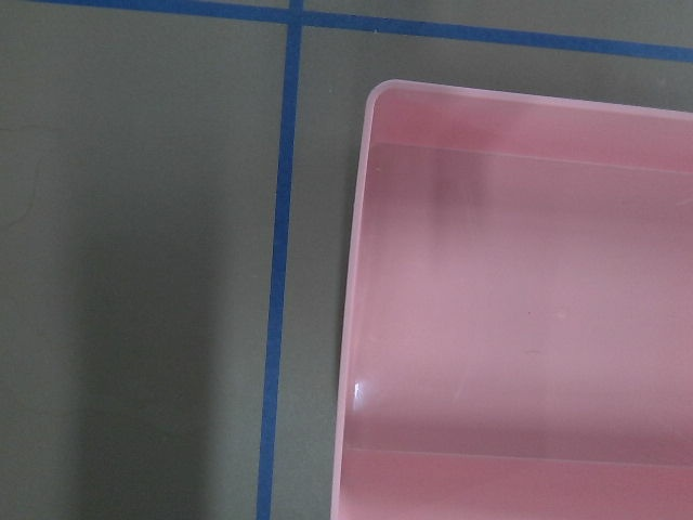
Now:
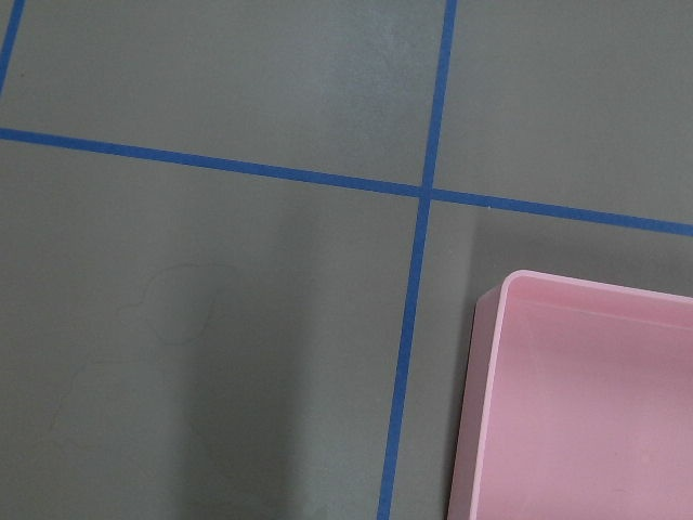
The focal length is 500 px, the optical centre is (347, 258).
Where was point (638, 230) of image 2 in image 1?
[555, 50]
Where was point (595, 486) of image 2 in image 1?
[506, 351]
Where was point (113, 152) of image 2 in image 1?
out of view
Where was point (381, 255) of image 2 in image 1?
[244, 100]
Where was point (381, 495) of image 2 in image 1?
[265, 382]
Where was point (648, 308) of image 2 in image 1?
[558, 132]
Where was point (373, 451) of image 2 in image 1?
[252, 334]
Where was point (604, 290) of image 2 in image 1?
[498, 102]
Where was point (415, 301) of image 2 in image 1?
[290, 155]
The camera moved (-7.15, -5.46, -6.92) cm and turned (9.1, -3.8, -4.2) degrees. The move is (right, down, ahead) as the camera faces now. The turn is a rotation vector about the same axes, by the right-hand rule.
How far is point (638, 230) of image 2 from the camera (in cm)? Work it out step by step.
In image 1: (555, 50)
Lens distortion: small
Without the rotation = (555, 50) rotated by (-9.1, 3.8, 4.2) degrees = (595, 150)
Parallax in y = 150 - 230 = -80 px
Pixels from centre = 150 - 258 = -108 px
Depth = (focal length * move down - pixels from centre * move ahead) / parallax = (500 * (-5.46) - (-108) * (-6.92)) / (-80) = (-2730 - 747.36) / (-80) = -3477.36 / (-80) = 43.5 cm
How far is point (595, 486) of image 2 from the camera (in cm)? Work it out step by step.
In image 1: (506, 351)
Lens distortion: small
Without the rotation = (506, 351) rotated by (-9.1, 3.8, 4.2) degrees = (541, 453)
Parallax in x = 541 - 595 = -54 px
Pixels from centre = 541 - 347 = 194 px
Depth = (focal length * move right - pixels from centre * move ahead) / parallax = (500 * (-7.15) - 194 * (-6.92)) / (-54) = (-3575 - (-1342.48)) / (-54) = -2232.52 / (-54) = 41.3 cm
